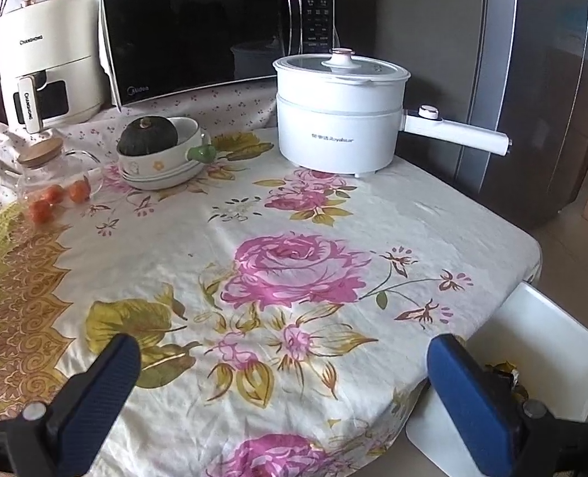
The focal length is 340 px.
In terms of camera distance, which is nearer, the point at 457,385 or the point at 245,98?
the point at 457,385

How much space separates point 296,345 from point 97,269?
0.275 m

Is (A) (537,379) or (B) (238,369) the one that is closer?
(B) (238,369)

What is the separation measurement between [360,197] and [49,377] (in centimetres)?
48.3

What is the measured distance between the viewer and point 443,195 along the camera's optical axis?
20.93 inches

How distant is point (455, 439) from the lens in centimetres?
38.5

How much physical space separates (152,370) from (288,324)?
0.472ft

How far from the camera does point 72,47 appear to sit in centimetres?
49.6

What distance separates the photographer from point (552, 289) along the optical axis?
74.1 centimetres

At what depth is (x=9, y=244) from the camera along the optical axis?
0.423 meters

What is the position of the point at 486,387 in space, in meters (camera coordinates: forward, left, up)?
(0.075, -0.052, -0.040)

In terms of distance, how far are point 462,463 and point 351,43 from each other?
99.7cm

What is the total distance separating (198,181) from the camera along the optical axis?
1.823 ft

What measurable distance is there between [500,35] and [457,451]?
0.680 meters

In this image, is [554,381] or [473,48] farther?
[473,48]

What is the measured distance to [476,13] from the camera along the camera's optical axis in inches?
18.14

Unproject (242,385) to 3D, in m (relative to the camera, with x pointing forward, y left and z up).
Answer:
(0.285, 0.046, -0.133)

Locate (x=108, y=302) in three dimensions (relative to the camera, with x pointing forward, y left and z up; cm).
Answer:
(35.3, 21.6, -7.5)

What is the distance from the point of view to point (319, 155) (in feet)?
1.771

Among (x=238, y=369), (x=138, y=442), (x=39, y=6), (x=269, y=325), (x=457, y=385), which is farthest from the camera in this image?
(x=39, y=6)

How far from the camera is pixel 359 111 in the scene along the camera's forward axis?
484 mm

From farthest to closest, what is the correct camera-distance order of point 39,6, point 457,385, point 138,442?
point 39,6 > point 138,442 > point 457,385

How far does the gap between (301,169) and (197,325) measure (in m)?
0.340
